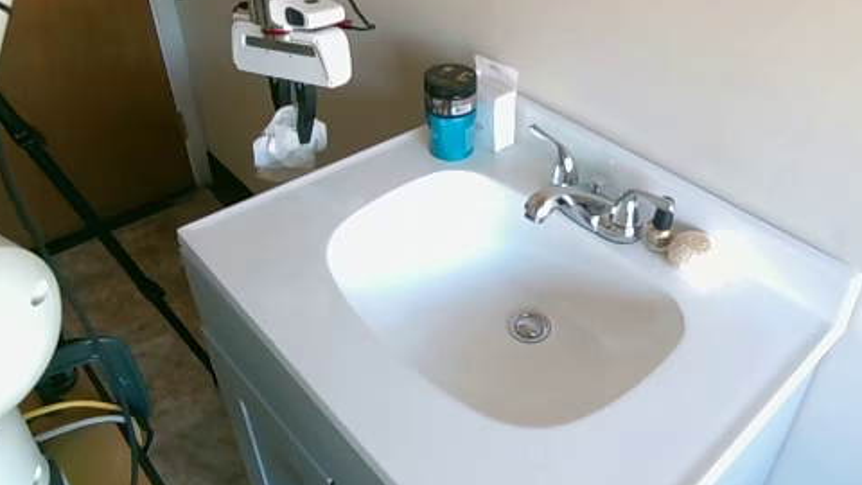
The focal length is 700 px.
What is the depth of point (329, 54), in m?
0.906
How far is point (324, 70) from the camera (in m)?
0.921
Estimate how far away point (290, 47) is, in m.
0.946
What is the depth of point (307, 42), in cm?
91.8
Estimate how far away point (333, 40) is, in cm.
91.1
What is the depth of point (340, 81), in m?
0.930
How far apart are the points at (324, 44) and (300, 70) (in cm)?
7.0
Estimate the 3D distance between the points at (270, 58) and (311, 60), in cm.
8.2
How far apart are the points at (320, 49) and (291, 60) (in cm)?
6.9
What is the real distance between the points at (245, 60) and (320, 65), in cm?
15.3
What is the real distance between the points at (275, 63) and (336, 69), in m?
0.110
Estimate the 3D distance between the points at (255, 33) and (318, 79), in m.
0.124
